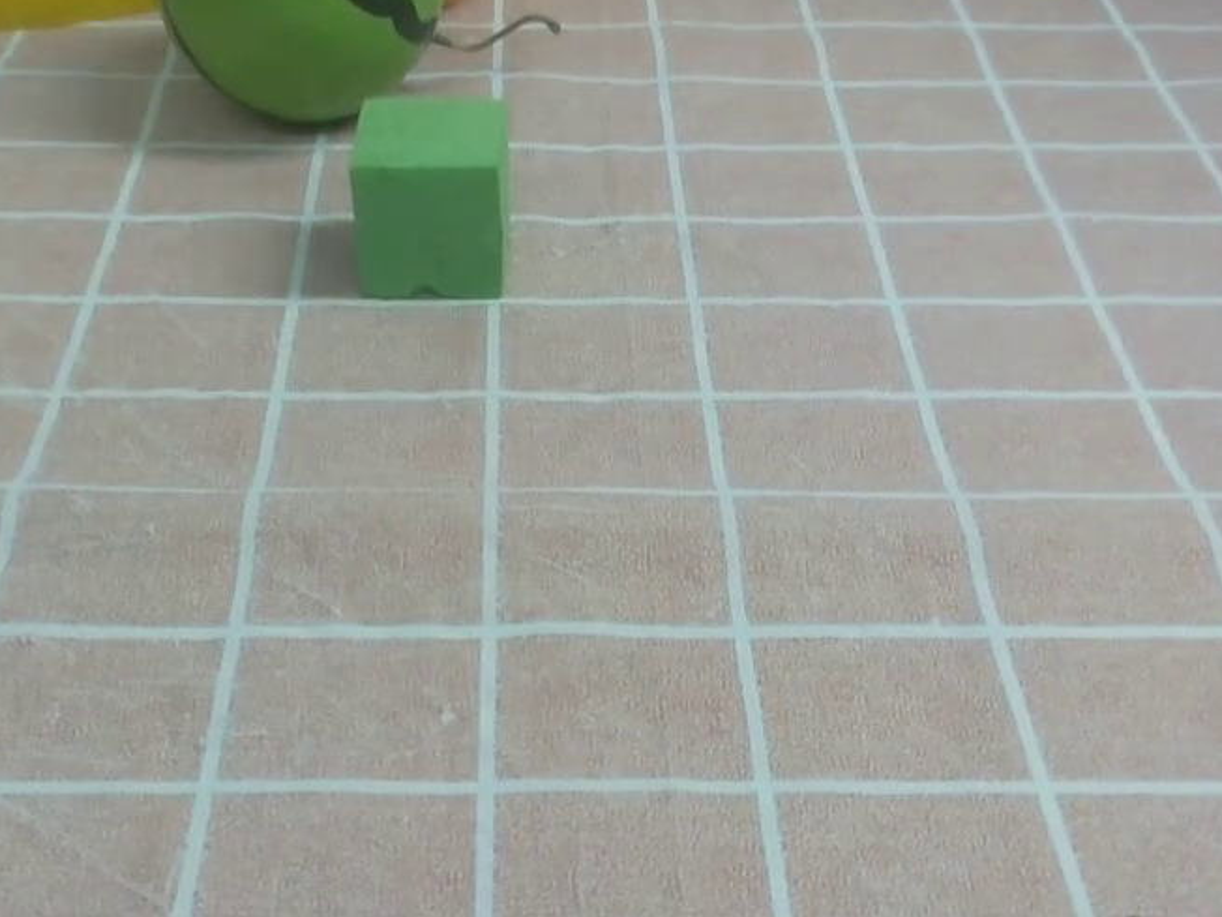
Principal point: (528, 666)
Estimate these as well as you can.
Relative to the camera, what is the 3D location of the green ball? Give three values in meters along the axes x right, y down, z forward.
(-0.056, -0.160, 0.430)
